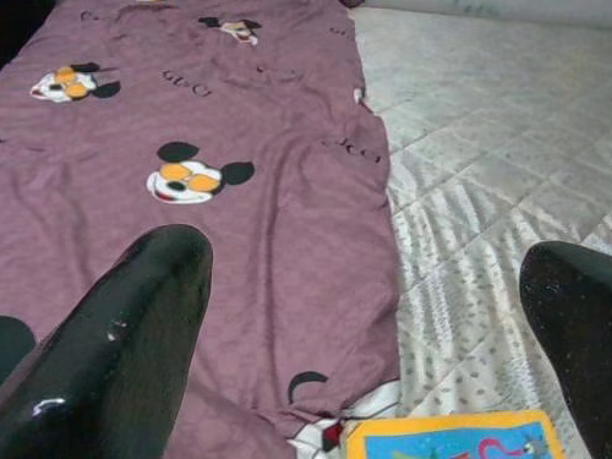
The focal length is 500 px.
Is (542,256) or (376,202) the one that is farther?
(376,202)

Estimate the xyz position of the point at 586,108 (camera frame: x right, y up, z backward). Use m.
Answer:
(0.534, 0.230, -0.907)

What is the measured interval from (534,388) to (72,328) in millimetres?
484

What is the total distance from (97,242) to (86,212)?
0.06 metres

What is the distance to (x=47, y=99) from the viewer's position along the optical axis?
0.77m

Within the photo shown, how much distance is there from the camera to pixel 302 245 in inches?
21.84

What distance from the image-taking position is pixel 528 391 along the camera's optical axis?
45.7cm

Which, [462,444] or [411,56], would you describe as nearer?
[462,444]

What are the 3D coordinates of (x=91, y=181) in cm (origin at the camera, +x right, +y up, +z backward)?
(-26.5, 5.9, -63.3)

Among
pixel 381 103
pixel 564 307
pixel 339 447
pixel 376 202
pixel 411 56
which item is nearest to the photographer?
pixel 564 307

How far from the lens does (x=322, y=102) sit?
80.3 centimetres

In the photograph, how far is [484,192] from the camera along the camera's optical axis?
0.68 m

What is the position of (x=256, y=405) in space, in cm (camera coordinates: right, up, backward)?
(-4.0, -14.4, -41.3)

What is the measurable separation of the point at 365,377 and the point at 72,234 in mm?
356

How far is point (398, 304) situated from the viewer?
0.51 meters

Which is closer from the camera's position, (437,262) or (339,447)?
(339,447)

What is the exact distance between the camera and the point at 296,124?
752mm

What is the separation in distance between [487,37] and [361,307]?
0.95 metres

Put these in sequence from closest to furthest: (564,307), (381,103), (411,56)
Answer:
(564,307) < (381,103) < (411,56)

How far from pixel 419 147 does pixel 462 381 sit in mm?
404

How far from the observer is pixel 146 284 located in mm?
76

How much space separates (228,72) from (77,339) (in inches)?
33.31

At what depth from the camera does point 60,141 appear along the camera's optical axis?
69.6 centimetres
